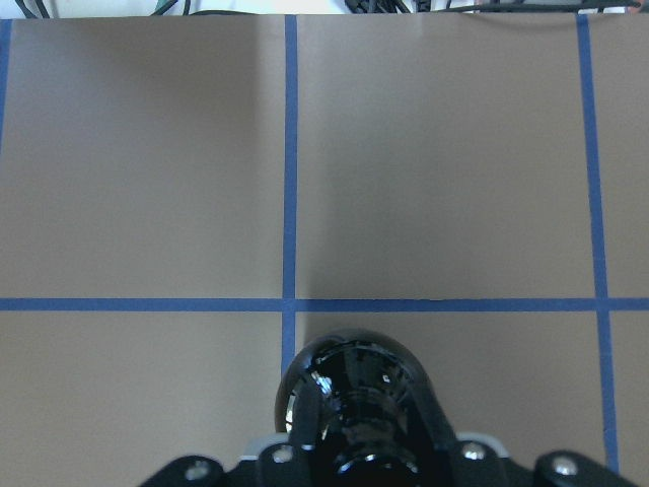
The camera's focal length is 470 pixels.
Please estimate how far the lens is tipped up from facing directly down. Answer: 7 degrees
